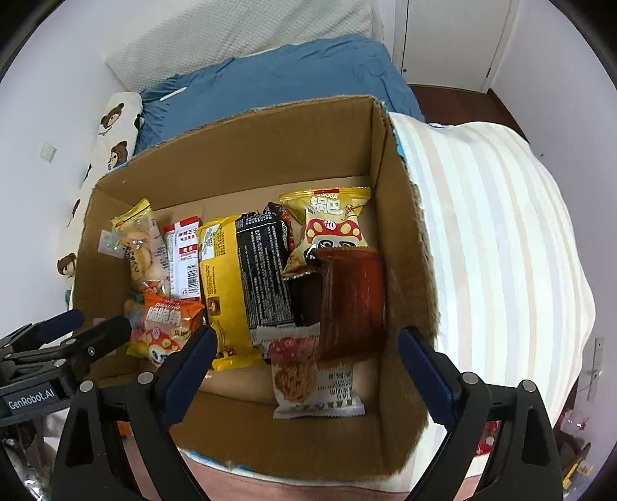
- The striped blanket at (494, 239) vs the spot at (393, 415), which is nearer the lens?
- The spot at (393, 415).
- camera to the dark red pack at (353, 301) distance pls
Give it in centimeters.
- 18.7 cm.
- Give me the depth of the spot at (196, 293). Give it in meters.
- 0.263 m.
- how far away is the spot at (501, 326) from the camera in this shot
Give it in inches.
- 7.3 in.
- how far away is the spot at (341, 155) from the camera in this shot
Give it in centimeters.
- 22.4 cm.
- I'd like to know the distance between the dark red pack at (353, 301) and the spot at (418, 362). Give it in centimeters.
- 10.3 cm.
